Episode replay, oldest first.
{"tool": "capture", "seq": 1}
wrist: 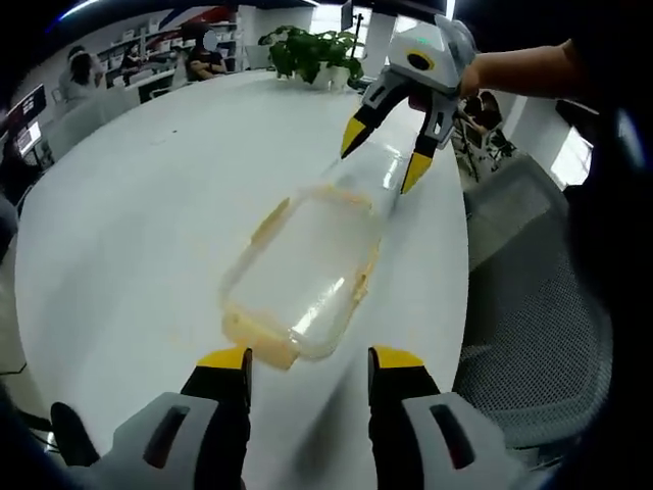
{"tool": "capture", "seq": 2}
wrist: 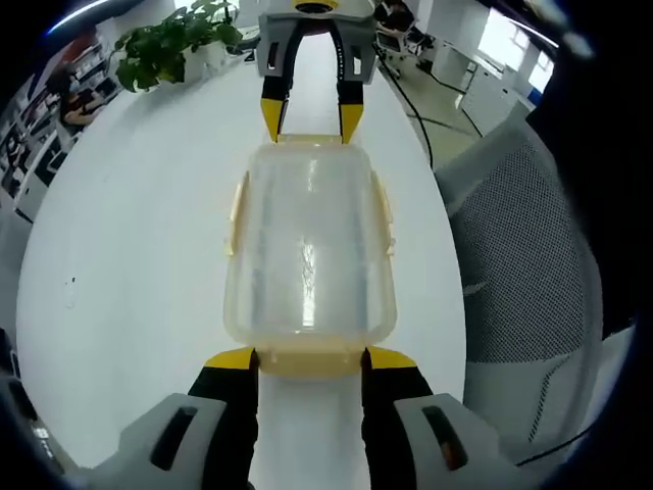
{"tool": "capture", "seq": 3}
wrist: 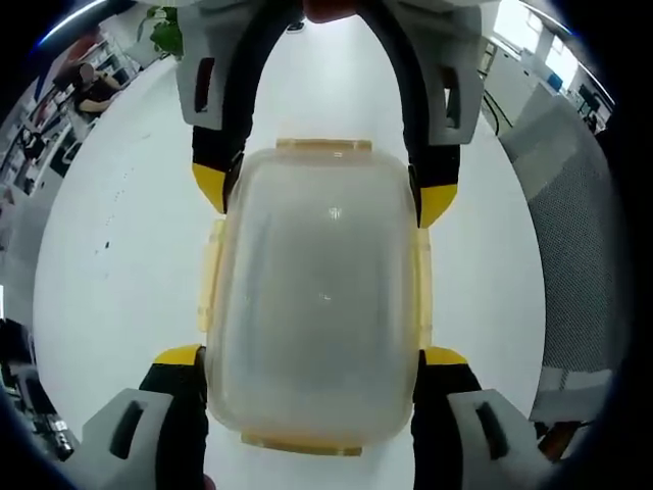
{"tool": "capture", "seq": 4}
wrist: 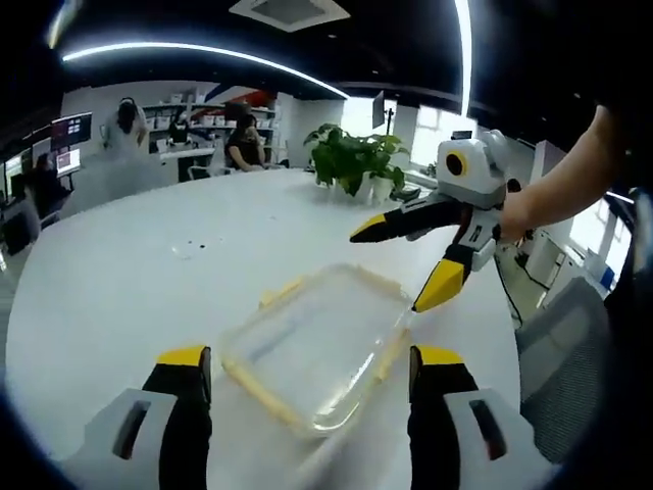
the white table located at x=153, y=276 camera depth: 267 mm.
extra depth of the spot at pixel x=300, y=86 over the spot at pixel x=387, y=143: 4150 mm.
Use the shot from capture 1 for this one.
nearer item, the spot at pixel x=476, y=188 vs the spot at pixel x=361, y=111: The spot at pixel x=361, y=111.
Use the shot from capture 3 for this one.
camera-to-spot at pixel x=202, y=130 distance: 81 mm.
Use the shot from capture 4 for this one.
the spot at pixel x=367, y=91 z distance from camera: 4512 mm.
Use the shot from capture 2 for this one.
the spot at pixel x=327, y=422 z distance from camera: 154 mm.
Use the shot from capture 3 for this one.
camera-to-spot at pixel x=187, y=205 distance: 198 mm.
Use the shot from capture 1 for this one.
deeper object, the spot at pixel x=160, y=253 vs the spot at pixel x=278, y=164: The spot at pixel x=278, y=164.
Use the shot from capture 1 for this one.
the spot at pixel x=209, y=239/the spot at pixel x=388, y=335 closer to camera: The spot at pixel x=388, y=335.
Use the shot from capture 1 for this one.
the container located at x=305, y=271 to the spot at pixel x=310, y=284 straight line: 14 mm.
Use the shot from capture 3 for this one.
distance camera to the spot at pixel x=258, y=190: 156 mm.
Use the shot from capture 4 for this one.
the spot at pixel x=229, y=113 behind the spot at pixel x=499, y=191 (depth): 2926 mm.
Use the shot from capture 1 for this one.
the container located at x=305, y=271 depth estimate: 193 mm.
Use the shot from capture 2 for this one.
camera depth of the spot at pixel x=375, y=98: 365 mm.
